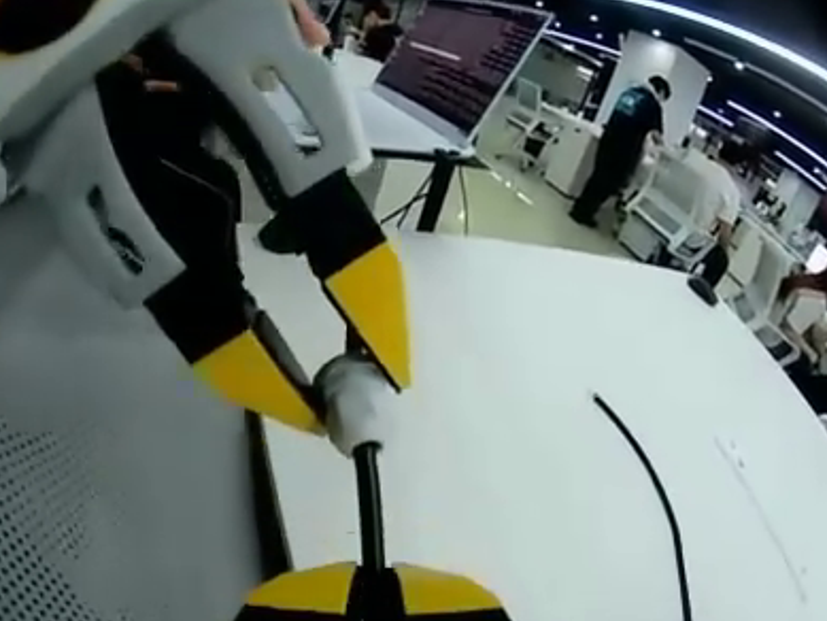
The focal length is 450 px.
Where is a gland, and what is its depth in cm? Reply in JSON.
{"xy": [353, 403], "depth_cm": 12.5}
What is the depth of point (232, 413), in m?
0.346
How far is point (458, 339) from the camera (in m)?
0.494
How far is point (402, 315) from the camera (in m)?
0.122
